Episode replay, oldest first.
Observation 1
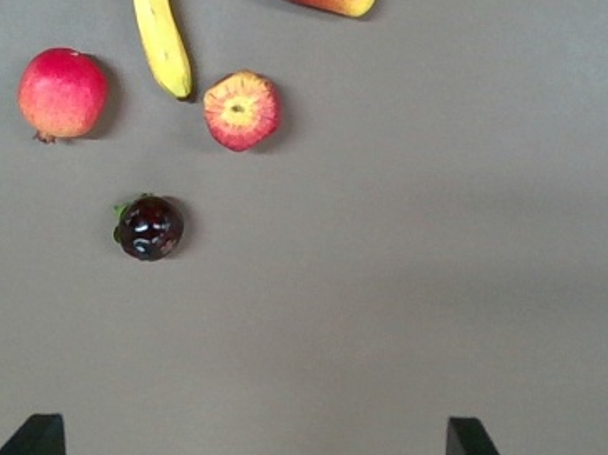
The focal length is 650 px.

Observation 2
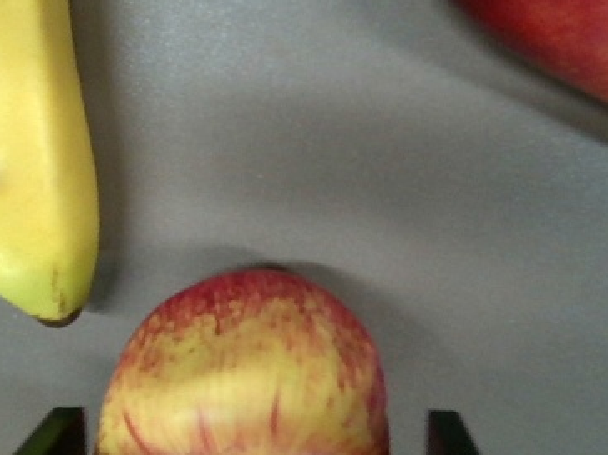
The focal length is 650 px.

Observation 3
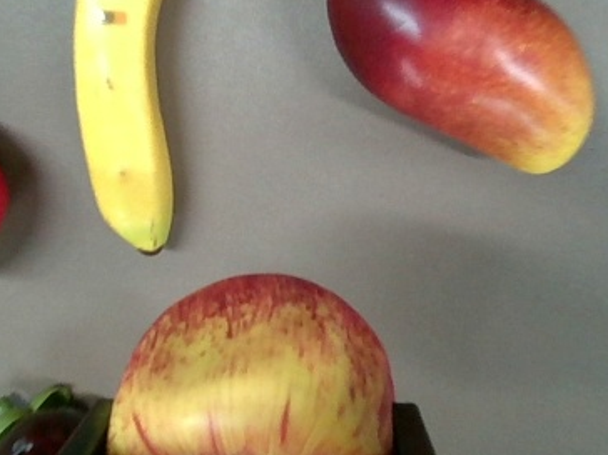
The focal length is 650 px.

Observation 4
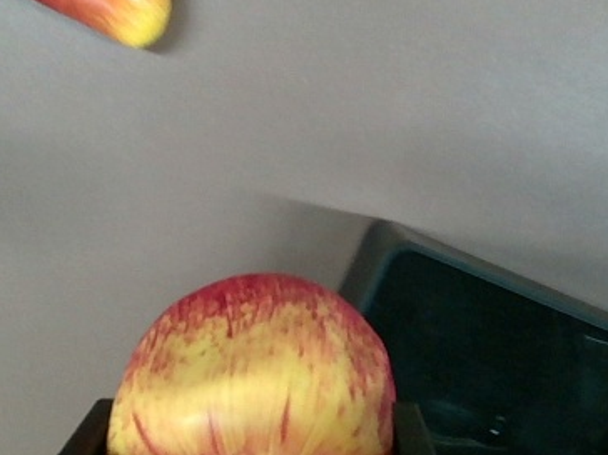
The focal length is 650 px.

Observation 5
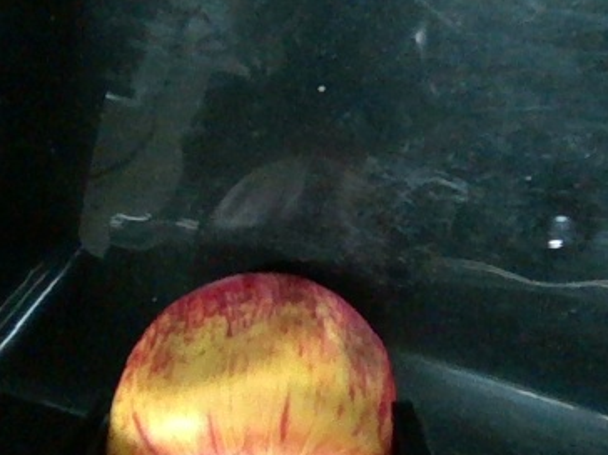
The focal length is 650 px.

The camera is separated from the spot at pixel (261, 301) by 14.6 cm.
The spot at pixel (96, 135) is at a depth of 16.5 cm.
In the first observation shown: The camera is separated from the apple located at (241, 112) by 55.1 cm.
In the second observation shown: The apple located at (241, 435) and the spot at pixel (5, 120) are 8.5 cm apart.
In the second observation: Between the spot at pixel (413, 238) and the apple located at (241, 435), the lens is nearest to the apple located at (241, 435).
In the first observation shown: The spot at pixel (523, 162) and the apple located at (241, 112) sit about 27.3 cm from each other.
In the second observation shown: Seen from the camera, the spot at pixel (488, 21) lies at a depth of 13.1 cm.
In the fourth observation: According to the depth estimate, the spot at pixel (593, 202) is 44.6 cm from the camera.
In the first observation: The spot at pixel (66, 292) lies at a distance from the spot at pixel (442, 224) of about 37.9 cm.
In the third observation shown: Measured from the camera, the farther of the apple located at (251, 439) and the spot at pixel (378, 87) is the spot at pixel (378, 87).
